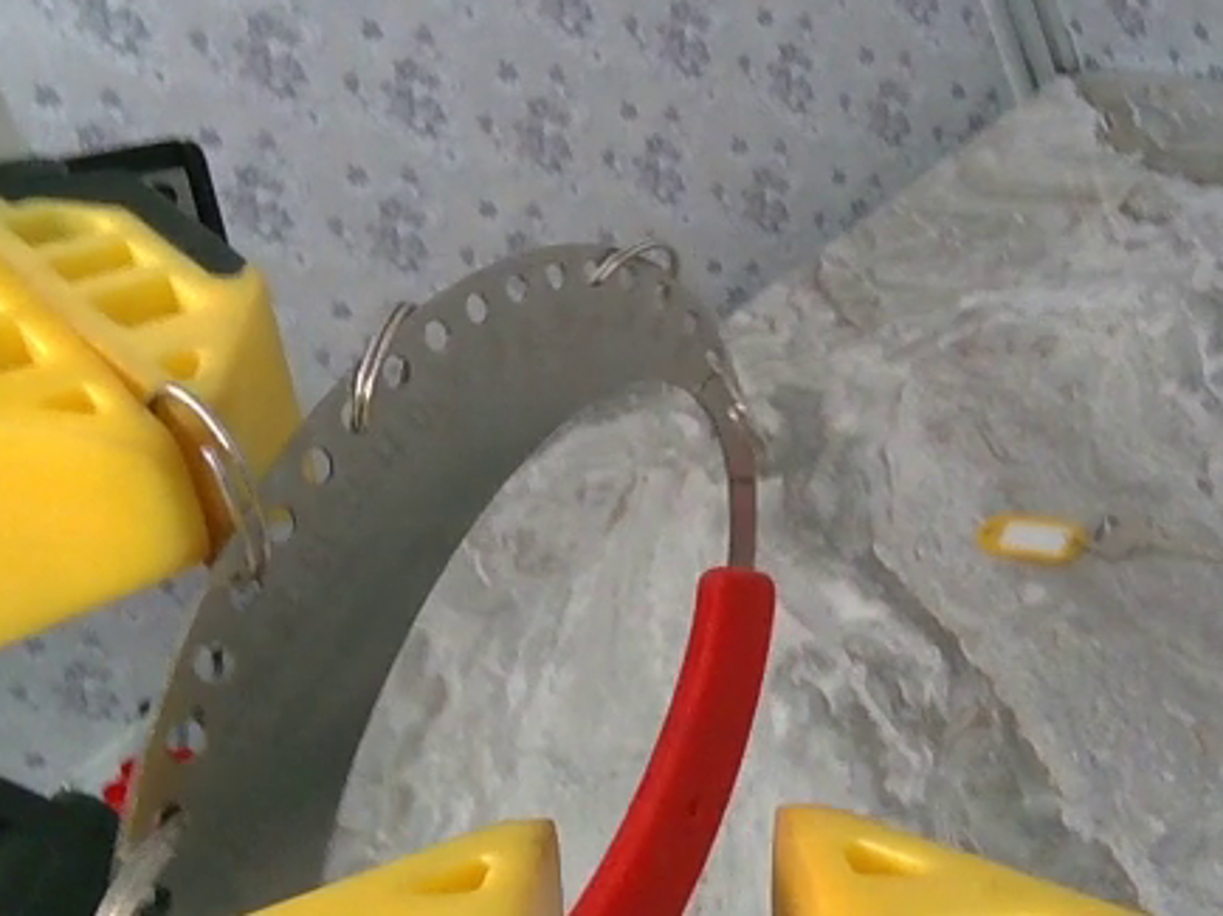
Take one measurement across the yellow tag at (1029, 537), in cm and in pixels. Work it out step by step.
Real size: about 4.6 cm
Edges: (979, 530), (1085, 546)
Size in the image = sqrt((1085 - 979)^2 + (546 - 530)^2) = 107 px
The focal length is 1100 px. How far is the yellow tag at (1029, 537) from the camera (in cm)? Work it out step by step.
Distance from the camera = focal length * real size / size in the image = 1100 * 4.6 / 107 = 47.3 cm
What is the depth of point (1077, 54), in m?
0.814
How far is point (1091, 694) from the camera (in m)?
0.397
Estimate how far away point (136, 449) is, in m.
0.112
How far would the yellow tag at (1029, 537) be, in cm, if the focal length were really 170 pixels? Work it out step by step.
Distance from the camera = focal length * real size / size in the image = 170 * 4.6 / 107 = 7.3 cm
